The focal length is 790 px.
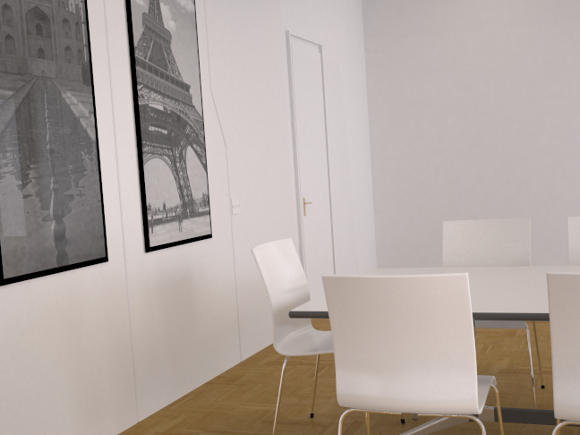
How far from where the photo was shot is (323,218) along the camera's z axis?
7.46m

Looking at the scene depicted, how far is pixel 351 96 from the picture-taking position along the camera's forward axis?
27.9 feet

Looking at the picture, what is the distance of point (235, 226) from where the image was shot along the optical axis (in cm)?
536

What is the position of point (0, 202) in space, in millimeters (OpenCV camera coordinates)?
(-1191, -61, 3243)

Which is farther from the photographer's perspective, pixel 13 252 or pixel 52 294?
pixel 52 294

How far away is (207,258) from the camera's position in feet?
16.2

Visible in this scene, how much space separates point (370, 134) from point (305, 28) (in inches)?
84.6

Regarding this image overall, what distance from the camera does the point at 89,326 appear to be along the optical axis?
12.4 feet

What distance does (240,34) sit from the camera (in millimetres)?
5544

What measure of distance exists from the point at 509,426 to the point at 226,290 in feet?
6.91

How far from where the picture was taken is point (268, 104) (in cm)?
596

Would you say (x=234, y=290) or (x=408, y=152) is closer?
(x=234, y=290)

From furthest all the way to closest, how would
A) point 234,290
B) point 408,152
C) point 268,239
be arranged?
point 408,152, point 268,239, point 234,290

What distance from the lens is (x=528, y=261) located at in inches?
168

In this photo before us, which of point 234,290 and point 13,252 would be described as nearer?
point 13,252

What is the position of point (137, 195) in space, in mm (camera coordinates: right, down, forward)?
(-817, -117, 4236)

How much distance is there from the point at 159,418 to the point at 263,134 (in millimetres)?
2411

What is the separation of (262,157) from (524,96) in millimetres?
3858

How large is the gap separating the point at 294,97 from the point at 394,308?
178 inches

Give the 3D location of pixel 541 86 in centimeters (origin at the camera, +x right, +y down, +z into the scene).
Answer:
(263, -137, 840)

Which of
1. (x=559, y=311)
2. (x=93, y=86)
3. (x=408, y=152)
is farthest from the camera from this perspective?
(x=408, y=152)

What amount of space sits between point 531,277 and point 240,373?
2.14 meters

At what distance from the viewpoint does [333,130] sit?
7906 mm
